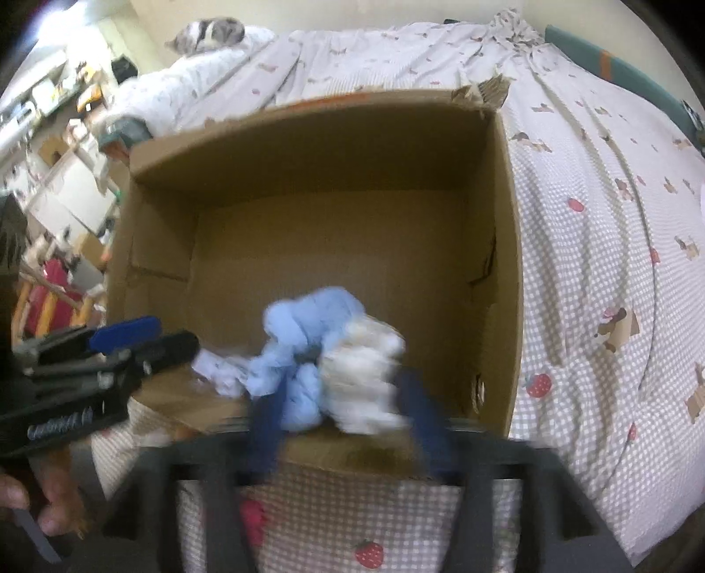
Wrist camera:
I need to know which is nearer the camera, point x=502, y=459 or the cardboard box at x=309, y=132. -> Point x=502, y=459
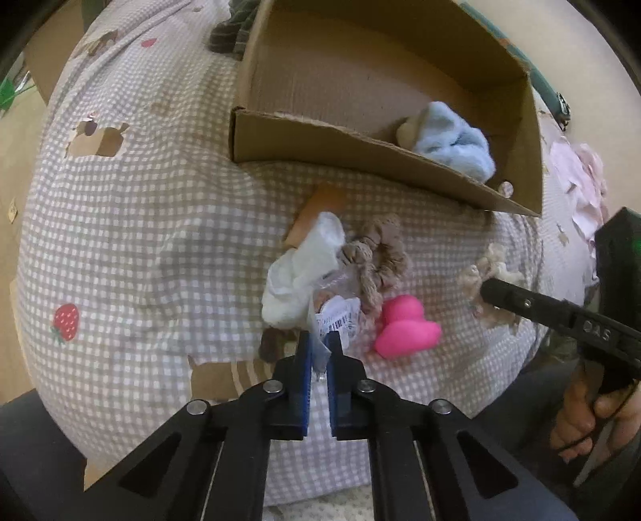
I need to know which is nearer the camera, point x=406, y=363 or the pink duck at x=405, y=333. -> The pink duck at x=405, y=333
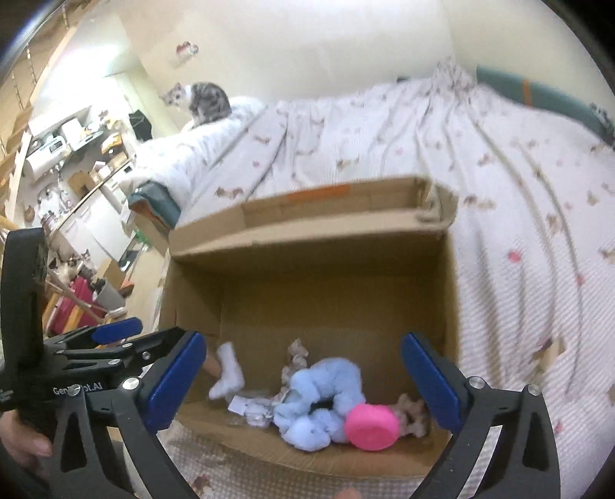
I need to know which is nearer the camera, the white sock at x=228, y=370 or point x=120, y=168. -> The white sock at x=228, y=370
